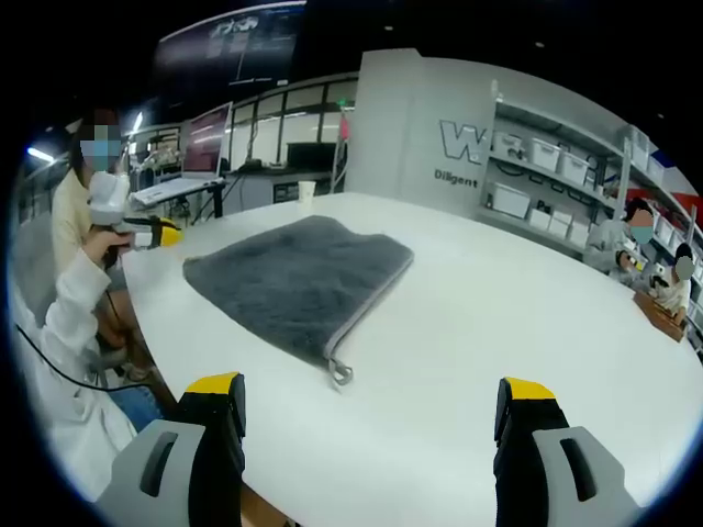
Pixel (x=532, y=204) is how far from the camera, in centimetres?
about 206.2 centimetres

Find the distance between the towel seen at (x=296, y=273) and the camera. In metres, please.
about 0.356 metres

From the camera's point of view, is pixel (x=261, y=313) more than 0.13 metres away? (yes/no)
yes

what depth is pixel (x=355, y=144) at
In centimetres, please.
about 262.0 centimetres

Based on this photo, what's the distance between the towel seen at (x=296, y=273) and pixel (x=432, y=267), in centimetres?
about 28.0 centimetres

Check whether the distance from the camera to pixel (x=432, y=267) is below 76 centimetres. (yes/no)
yes

